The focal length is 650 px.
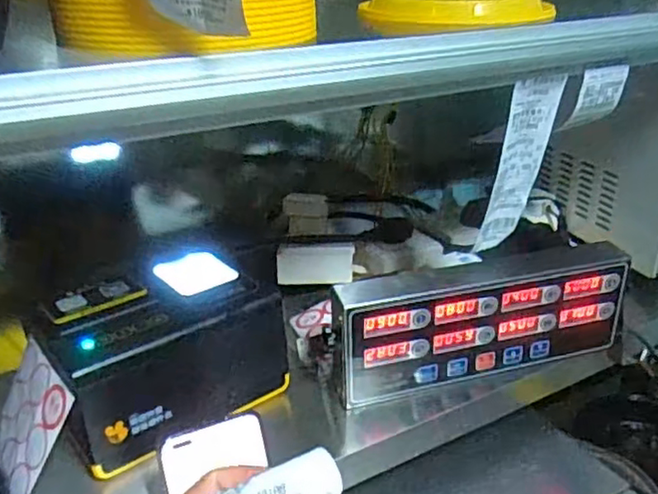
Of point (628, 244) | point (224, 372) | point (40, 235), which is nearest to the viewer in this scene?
point (224, 372)

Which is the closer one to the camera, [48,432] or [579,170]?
[48,432]

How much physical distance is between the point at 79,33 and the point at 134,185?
2.272ft

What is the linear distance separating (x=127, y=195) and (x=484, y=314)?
0.681 m

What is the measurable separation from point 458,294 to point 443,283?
0.017m

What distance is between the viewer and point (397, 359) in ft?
1.935

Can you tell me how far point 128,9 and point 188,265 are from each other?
0.310 meters

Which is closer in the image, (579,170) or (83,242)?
(579,170)

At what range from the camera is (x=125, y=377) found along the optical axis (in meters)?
0.507

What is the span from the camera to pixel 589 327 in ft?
2.095

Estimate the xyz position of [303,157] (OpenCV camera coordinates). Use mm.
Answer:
(-45, -161, 1170)

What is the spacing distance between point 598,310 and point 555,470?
16.5 cm

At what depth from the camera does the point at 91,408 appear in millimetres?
499

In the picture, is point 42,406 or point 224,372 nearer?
point 42,406

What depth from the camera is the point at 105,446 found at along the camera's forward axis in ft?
1.686

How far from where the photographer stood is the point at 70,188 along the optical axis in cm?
103.2

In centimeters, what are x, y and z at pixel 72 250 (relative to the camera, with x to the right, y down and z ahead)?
(-40.3, 0.6, 104.8)

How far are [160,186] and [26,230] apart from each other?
20.8 centimetres

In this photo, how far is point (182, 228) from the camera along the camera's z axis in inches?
42.75

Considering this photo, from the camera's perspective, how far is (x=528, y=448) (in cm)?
64.1

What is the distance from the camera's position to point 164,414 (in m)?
0.540

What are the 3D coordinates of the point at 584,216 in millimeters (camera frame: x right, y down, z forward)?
(337, -40, 836)

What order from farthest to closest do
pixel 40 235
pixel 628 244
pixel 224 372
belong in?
pixel 40 235 → pixel 628 244 → pixel 224 372
